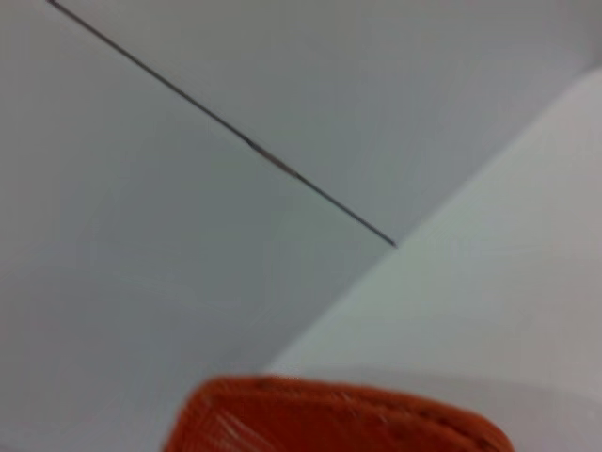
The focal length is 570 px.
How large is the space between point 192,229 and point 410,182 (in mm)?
179

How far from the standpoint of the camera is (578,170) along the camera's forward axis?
0.422 m

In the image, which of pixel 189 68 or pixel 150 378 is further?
pixel 150 378

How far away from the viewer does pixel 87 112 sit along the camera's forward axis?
0.396 m

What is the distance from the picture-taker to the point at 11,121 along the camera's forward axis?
0.387 meters

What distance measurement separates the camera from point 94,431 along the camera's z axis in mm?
562

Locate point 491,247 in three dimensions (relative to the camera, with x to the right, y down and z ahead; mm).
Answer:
(142, 15, 442)

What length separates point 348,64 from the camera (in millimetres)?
393

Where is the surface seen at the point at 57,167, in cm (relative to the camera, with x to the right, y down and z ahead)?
(-17.7, -4.3, 40.7)

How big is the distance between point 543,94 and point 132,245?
0.333 metres

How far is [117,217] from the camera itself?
17.00 inches

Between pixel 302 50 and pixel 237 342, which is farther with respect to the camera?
pixel 237 342

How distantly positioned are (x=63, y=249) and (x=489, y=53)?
0.343m

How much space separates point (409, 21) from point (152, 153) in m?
0.201

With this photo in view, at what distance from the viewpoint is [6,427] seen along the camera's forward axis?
536 mm

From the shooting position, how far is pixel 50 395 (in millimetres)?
525

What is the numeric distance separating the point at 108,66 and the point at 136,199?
9.8cm

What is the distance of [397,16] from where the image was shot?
1.226 ft

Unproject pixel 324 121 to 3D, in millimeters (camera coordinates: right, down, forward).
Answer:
(12, -78, 419)

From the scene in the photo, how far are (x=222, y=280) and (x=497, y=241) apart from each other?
22.3cm
